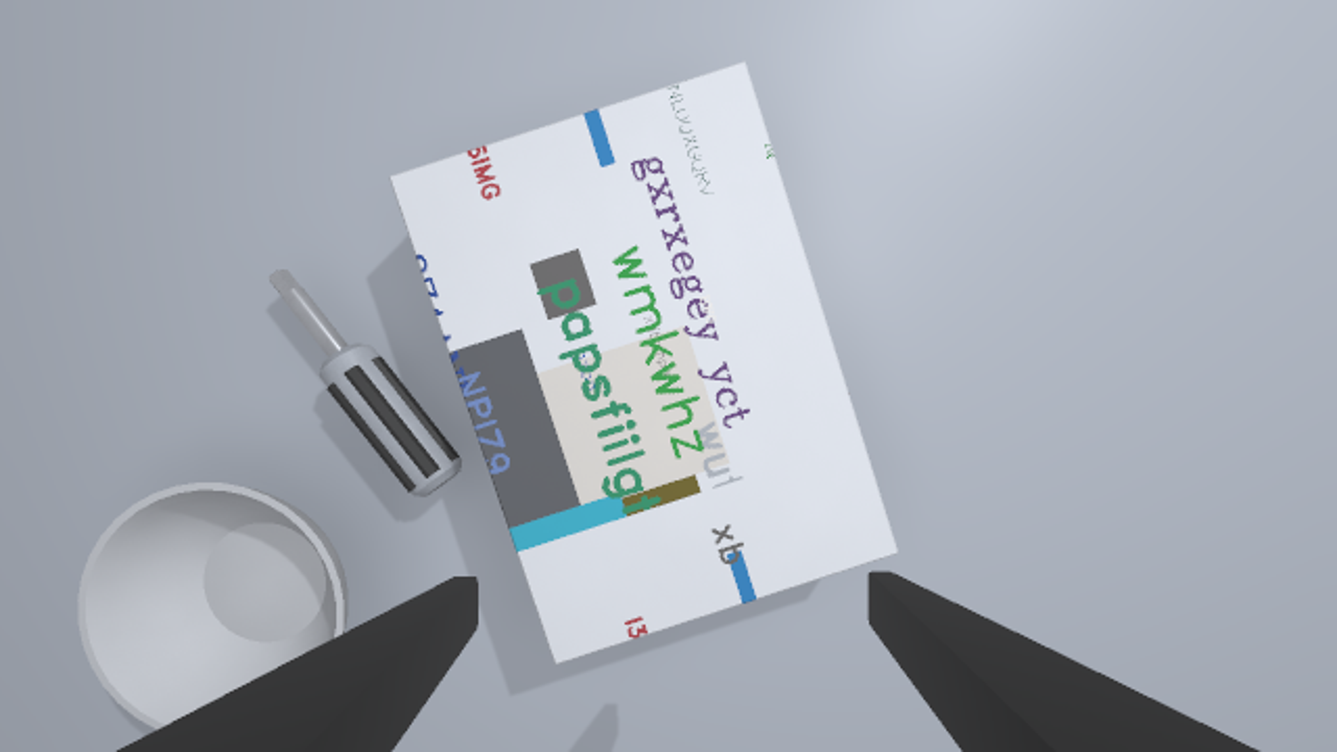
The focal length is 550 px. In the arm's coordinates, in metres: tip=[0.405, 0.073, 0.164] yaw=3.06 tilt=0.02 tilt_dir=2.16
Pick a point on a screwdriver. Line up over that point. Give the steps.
Screwdriver: pixel (374, 400)
Spot straight below the gripper: (668, 513)
Gap right in the picture ≈ -0.117 m
Gap up in the picture ≈ 0.044 m
Picture right, in the arm's axes = (cos(yaw), sin(yaw)) = (cos(3.06), sin(3.06)) = (-0.997, 0.082)
Picture up, in the arm's axes = (-sin(yaw), cos(yaw)) = (-0.082, -0.997)
Move = gap right × picture right + gap up × picture up = -0.117 × (-0.997, 0.082) + 0.044 × (-0.082, -0.997) = (0.113, -0.053) m
Goal = tip + move = (0.405, 0.073) + (0.113, -0.053) = (0.518, 0.020) m
Distance to move = √(0.113² + (-0.053)²) = 0.125 m
Already lined up (within 0.02 m)? 0.125 ≥ 0.02, so no
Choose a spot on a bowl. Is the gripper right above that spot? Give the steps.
Bowl: pixel (205, 596)
Spot straight below the gripper: (668, 513)
Gap right in the picture ≈ -0.206 m
Gap up in the picture ≈ -0.044 m
Picture right, in the arm's axes = (cos(yaw), sin(yaw)) = (cos(3.06), sin(3.06)) = (-0.997, 0.082)
Picture up, in the arm's axes = (-sin(yaw), cos(yaw)) = (-0.082, -0.997)
Move = gap right × picture right + gap up × picture up = -0.206 × (-0.997, 0.082) + (-0.044) × (-0.082, -0.997) = (0.209, 0.027) m
Goal = tip + move = (0.405, 0.073) + (0.209, 0.027) = (0.614, 0.100) m
Distance to move = √(0.209² + 0.027²) = 0.211 m
Lined up (within 0.02 m)? 0.211 ≥ 0.02, so no
